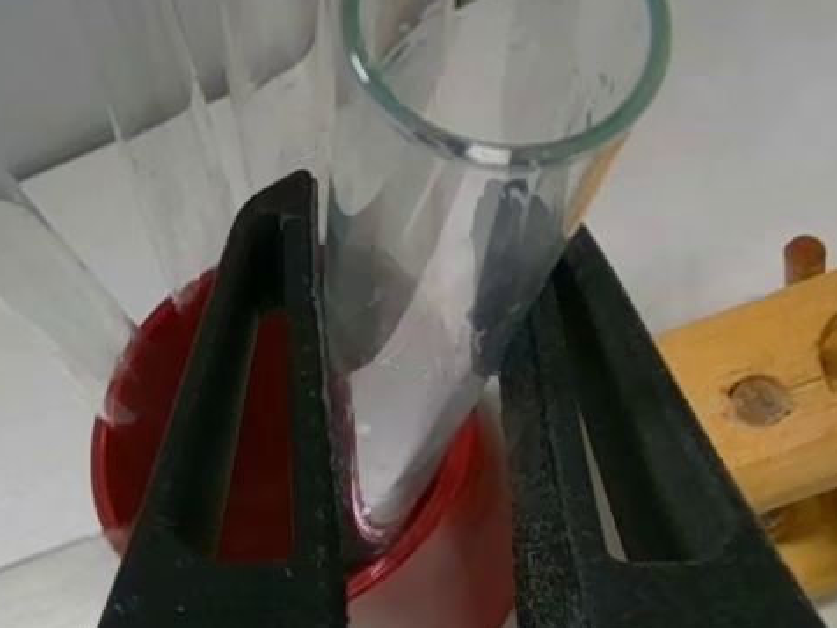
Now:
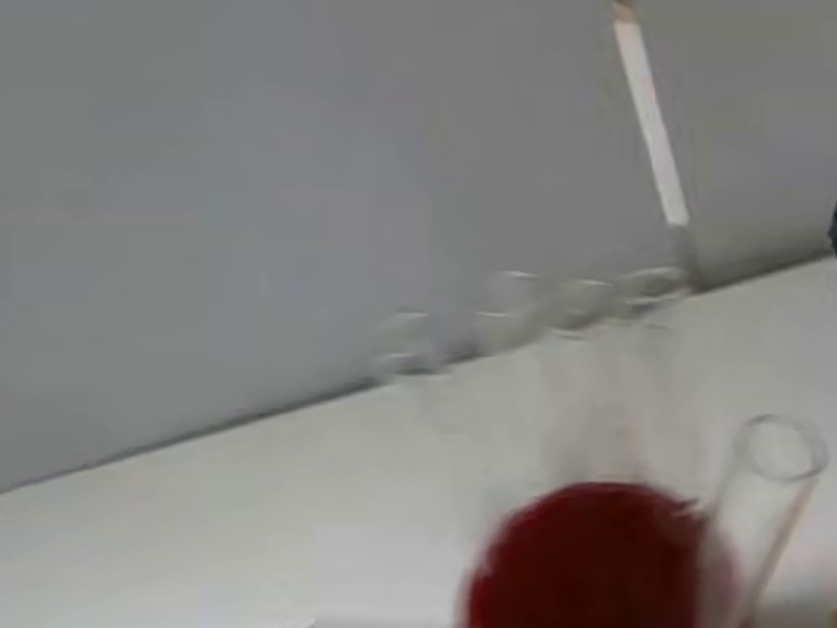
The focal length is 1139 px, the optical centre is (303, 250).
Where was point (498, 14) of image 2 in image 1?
out of view
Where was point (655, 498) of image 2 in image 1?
[349, 258]
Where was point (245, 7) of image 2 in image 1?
out of view
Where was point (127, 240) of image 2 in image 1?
out of view
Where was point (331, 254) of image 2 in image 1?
out of view
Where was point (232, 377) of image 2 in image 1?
out of view
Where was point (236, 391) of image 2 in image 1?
out of view
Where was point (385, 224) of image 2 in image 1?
out of view
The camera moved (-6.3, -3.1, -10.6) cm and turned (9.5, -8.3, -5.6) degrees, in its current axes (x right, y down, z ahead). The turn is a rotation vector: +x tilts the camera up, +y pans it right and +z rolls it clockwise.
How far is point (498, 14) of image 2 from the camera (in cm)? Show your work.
Same point in image 1: out of view, so can't triangulate
Depth by eye ≈ 40.3 cm
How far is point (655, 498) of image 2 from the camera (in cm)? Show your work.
Same point in image 1: (349, 258)
Lens distortion: small
With the camera's turn undone = (349, 258) rotated by (-9.5, 8.3, 5.6) degrees = (508, 464)
Shift in x = 508 − 655 = -147 px
Pixels from centre = 508 − 303 = 205 px
Depth = (focal length × move right − pixels from centre × move ahead) ÷ shift = (1139 × (-6.3) − 205 × (-10.6)) ÷ (-147) = (-7175.7 − (-2173)) ÷ (-147) = -5002.7 ÷ (-147) = 34.0 cm
